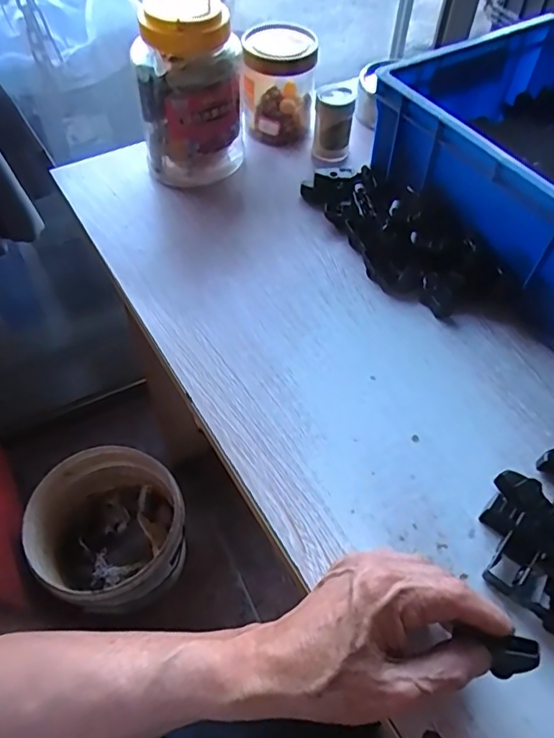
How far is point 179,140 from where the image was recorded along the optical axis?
1.857ft

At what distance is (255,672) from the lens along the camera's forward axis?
0.290m

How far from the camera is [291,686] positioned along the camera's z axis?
11.09 inches

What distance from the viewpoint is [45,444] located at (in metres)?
1.187

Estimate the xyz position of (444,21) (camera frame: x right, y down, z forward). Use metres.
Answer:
(0.291, -0.601, 0.911)

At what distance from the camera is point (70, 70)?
0.943 m

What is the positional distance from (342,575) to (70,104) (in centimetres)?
103.0

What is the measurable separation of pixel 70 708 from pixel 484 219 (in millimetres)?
483

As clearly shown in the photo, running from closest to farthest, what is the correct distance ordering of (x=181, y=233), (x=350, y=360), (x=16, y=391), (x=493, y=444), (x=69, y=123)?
(x=493, y=444), (x=350, y=360), (x=181, y=233), (x=69, y=123), (x=16, y=391)

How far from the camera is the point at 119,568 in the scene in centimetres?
102.5

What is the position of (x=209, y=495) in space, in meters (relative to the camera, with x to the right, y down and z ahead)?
(-0.145, 0.273, 1.133)

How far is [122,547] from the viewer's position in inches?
40.83

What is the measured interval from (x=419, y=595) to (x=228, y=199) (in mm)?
474

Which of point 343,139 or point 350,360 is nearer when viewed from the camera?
point 350,360

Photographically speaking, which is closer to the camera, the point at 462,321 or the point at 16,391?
the point at 462,321

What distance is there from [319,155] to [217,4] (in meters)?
0.198

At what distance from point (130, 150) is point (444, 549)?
1.789ft

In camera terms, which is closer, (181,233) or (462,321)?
(462,321)

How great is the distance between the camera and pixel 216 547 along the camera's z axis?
43.10 inches

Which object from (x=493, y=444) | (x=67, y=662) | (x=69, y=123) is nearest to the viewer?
(x=67, y=662)

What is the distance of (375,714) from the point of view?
275 millimetres

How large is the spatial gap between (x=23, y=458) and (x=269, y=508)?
3.073ft

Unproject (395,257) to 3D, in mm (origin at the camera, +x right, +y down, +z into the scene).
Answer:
(117, -111, 522)
